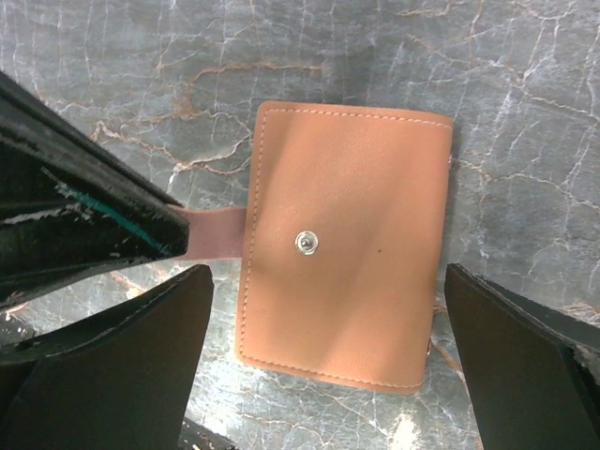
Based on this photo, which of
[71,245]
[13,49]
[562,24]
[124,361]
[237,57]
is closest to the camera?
[124,361]

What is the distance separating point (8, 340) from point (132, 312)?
19.1cm

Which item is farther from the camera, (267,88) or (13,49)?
(13,49)

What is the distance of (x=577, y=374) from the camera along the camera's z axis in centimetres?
6.7

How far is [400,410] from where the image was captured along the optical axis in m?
0.167

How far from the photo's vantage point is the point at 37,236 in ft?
0.346

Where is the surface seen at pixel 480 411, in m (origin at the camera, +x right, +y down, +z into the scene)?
(0.052, 0.054, 0.112)

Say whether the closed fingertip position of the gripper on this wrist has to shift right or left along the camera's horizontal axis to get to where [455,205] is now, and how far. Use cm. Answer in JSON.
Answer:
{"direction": "right", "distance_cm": 5.2}

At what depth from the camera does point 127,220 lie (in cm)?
11.8

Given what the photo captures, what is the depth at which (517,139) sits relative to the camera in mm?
152

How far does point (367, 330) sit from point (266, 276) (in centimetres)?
4.5

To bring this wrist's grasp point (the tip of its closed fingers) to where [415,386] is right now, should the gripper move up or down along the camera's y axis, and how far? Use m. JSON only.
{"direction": "down", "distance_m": 0.044}

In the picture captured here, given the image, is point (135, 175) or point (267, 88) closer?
point (135, 175)

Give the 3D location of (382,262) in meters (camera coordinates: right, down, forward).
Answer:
(0.031, 0.014, 0.149)

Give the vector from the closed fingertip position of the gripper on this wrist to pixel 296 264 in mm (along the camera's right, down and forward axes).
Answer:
(-12, -2, 9)

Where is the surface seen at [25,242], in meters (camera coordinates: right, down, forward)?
(-0.067, 0.004, 0.105)

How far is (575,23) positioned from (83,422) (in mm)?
195

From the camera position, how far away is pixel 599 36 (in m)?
0.143

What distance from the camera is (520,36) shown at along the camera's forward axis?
15.1 centimetres

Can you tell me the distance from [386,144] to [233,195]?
0.246ft

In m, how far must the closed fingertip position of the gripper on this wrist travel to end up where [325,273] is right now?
0.006

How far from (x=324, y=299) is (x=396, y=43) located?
0.355ft

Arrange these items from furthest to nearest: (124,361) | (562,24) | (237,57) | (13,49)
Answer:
1. (13,49)
2. (237,57)
3. (562,24)
4. (124,361)

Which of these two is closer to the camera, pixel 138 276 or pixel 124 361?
pixel 124 361

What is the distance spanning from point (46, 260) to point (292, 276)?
0.264 feet

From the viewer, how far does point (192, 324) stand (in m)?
0.130

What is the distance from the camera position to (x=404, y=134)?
0.476 ft
